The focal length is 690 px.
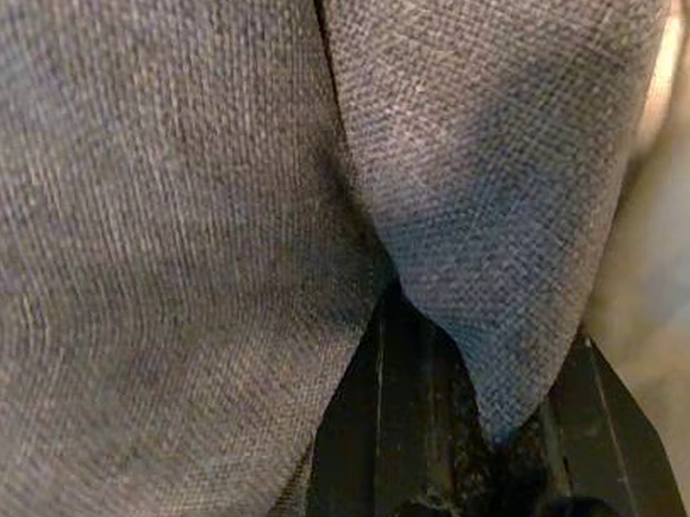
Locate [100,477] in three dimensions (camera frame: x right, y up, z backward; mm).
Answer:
(-27, -24, -82)

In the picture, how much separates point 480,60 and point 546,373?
3.2 centimetres

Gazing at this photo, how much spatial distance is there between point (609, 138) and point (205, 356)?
0.165ft

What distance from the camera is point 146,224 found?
0.221 ft

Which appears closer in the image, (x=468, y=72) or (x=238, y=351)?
(x=468, y=72)

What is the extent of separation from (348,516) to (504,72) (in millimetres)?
42

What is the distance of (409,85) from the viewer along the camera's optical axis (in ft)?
0.20

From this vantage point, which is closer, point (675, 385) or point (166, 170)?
point (166, 170)

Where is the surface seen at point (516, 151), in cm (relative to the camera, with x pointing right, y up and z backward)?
(1.6, 1.0, -6.1)

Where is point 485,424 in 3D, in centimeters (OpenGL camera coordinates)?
(1.4, -1.7, -7.0)

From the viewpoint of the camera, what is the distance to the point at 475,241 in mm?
65

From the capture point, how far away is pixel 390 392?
6.9 centimetres

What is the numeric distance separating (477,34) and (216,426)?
56 mm

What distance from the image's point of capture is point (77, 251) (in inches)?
2.63

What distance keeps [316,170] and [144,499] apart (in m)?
0.04

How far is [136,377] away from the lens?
0.257ft

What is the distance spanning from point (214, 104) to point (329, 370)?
3.9 centimetres

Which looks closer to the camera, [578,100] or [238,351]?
[578,100]

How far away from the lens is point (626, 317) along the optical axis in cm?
8.7

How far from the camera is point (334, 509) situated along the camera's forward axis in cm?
6.4

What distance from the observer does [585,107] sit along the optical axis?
2.32 inches
